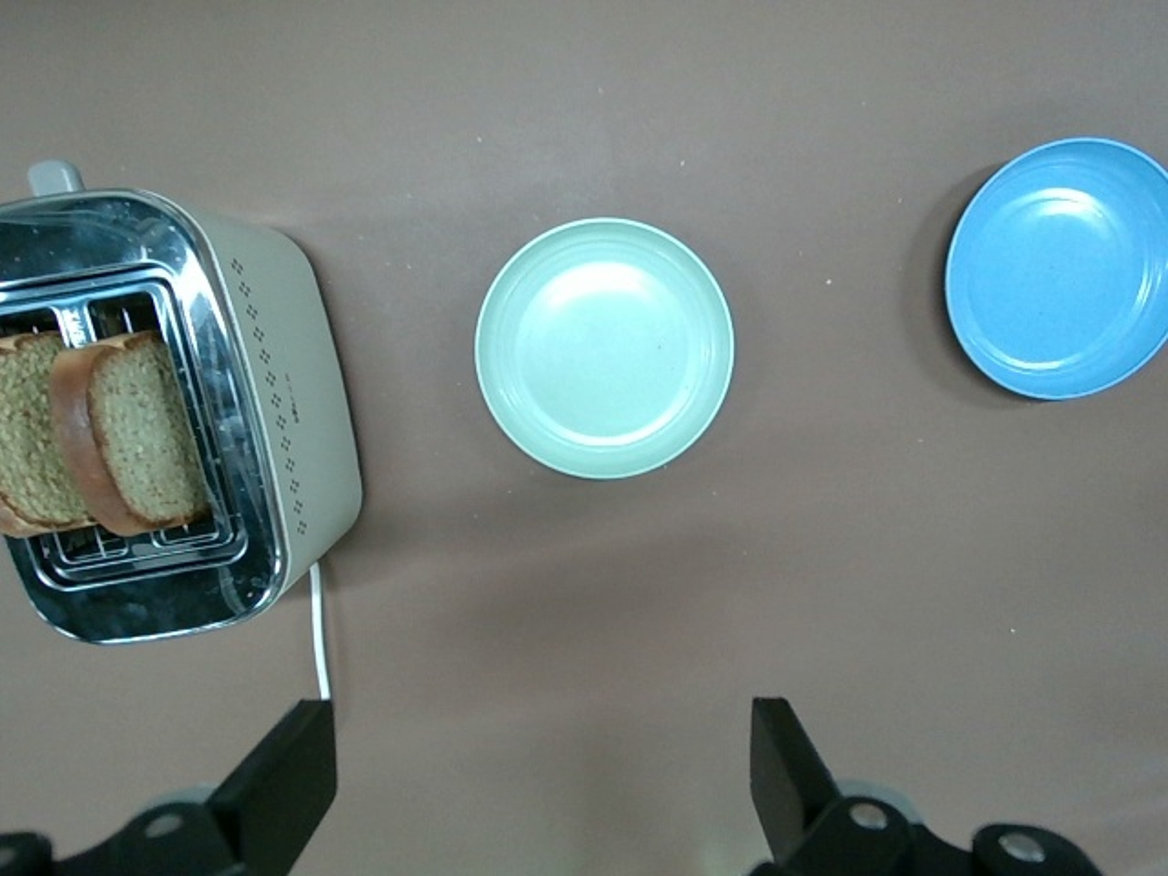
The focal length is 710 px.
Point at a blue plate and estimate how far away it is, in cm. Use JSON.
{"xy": [1055, 269], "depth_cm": 55.6}
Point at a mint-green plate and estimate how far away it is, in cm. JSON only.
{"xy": [606, 333], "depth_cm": 55.7}
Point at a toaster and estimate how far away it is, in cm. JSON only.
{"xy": [106, 263], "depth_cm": 36.5}
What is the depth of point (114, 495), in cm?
34.6
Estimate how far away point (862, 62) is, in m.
0.53
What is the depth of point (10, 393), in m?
0.36
